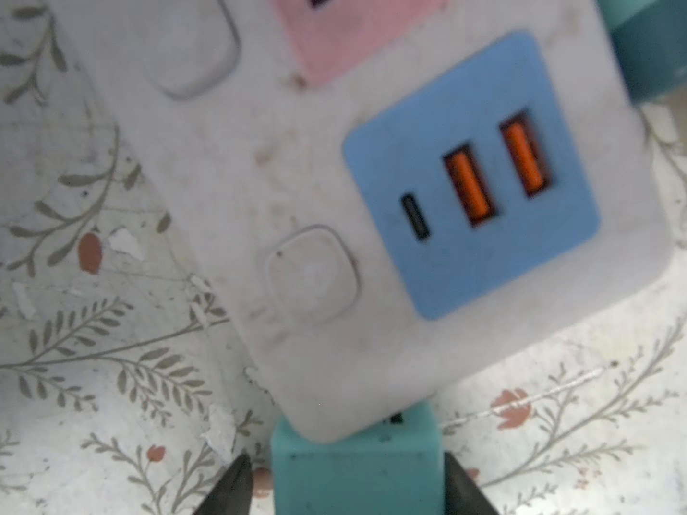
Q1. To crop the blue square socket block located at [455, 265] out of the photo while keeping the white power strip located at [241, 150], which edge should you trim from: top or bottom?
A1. bottom

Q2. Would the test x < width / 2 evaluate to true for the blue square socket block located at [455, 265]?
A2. no

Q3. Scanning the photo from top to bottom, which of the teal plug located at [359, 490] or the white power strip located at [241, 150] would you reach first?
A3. the white power strip

